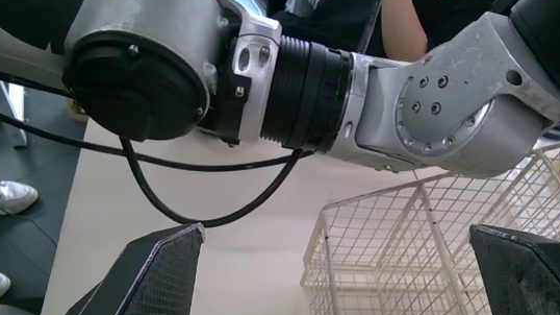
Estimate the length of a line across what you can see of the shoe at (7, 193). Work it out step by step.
Physical size: about 8.9 cm
Opposite edges: (6, 213), (8, 181)
Size in pixels = sqrt((8 - 6)^2 + (213 - 181)^2) = 32 px
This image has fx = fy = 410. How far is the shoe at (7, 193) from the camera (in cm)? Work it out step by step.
Depth = focal length * physical size / size in pixels = 410 * 8.9 / 32 = 114.0 cm
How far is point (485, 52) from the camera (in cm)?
16.2
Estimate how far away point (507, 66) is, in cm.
15.5
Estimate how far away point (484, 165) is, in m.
0.184
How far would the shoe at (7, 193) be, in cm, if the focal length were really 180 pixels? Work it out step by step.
Depth = focal length * physical size / size in pixels = 180 * 8.9 / 32 = 50.1 cm
